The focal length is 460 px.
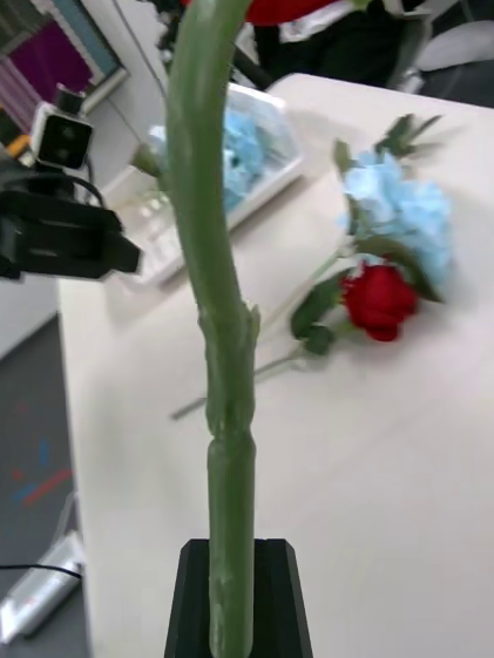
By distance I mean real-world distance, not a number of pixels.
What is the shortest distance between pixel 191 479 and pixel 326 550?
0.169 meters

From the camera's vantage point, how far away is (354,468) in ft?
1.328

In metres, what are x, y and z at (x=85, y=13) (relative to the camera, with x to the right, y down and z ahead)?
(-0.672, -1.315, 1.858)

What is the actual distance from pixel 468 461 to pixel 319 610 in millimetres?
161

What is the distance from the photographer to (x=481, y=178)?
1.766ft

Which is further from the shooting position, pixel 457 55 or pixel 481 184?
pixel 457 55

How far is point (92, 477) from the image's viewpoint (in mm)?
570

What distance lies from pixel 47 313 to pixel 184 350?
2276mm

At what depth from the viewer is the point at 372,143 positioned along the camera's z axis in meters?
0.704

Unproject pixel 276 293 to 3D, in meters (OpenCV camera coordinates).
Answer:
(0.038, -0.046, 0.605)

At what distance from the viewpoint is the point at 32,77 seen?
177.8 cm

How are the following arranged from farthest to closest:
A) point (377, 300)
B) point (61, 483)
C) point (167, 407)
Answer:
1. point (61, 483)
2. point (167, 407)
3. point (377, 300)

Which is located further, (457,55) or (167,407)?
(457,55)

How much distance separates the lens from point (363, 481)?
15.48 inches

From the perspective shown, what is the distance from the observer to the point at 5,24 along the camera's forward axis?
1680 mm

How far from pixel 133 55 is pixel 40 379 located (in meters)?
1.631

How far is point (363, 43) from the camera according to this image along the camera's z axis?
139.6cm

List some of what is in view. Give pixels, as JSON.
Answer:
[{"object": "green stem", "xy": [216, 334]}]
